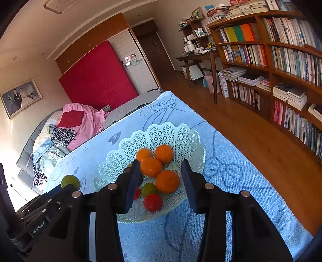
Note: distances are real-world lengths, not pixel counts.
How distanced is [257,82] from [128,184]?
4.979 feet

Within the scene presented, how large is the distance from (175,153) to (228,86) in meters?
1.770

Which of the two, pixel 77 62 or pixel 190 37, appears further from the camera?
pixel 77 62

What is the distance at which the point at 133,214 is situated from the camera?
0.152 meters

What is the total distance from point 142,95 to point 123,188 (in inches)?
88.91

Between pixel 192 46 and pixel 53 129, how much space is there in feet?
8.387

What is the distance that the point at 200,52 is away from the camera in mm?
1400

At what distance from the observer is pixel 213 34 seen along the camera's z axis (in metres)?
1.098

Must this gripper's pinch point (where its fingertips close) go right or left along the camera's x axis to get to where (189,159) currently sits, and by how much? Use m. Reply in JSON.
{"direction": "right", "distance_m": 0.052}

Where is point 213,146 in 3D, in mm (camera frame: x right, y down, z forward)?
(107, 29, 229)

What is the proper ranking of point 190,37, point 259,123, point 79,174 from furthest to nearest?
1. point 190,37
2. point 259,123
3. point 79,174

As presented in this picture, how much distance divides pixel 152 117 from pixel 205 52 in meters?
1.469

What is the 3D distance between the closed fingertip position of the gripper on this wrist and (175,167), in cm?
11.2

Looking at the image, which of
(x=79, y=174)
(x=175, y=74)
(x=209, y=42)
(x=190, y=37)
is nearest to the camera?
(x=79, y=174)

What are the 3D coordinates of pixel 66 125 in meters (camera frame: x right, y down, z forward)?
(-1.380, -0.101, 1.459)

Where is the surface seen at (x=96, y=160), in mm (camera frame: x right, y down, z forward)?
(-220, 100, 389)

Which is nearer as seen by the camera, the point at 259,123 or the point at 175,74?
the point at 259,123

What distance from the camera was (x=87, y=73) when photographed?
2539mm

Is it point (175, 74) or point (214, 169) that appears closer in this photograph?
point (214, 169)

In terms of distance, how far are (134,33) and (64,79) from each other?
3200 mm

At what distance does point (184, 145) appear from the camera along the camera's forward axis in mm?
237

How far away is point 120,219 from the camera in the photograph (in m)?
0.122

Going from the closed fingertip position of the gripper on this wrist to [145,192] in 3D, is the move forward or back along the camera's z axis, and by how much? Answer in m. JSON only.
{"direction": "forward", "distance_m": 0.050}

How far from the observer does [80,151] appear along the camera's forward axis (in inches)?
20.81

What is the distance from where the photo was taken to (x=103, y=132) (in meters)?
0.576

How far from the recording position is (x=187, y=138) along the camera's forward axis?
0.228 m

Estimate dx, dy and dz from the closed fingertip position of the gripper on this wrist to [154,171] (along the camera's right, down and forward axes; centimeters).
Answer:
(-0.9, 3.4, 8.5)
